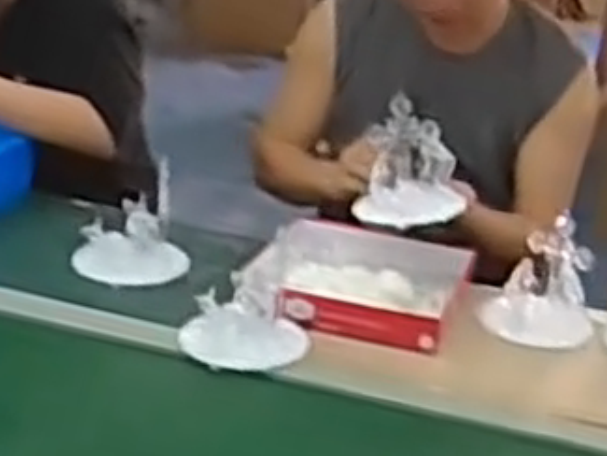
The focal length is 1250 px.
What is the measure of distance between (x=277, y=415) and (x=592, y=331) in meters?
0.393

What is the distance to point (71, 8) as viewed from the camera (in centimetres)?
178.2

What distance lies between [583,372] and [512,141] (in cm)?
48.7

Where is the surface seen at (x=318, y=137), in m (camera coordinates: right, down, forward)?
(0.023, -0.134, 1.838)

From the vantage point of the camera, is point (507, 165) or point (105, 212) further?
point (507, 165)

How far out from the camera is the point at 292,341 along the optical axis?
1287 mm

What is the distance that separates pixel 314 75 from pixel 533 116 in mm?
325

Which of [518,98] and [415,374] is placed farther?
[518,98]

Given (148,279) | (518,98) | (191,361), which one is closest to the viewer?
(191,361)

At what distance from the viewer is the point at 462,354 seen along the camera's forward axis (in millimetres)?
1386

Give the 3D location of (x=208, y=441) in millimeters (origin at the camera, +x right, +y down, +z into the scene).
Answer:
(-95, 215, 1263)

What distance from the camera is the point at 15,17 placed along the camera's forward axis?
1.788 m

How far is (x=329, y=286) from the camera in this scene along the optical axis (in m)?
1.463

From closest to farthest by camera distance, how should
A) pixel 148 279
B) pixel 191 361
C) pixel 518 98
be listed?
pixel 191 361 → pixel 148 279 → pixel 518 98

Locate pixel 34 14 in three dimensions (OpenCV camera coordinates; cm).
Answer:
(-38.0, -30.4, 179.0)

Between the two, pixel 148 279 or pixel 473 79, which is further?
pixel 473 79

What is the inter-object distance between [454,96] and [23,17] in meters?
0.622

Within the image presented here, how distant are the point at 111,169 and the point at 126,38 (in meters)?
0.213

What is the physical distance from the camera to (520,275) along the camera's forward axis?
4.807 feet

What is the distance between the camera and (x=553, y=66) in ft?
5.625

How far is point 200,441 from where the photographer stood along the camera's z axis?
1.265 metres

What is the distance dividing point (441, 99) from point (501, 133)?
9.8 centimetres

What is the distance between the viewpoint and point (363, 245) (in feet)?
5.032
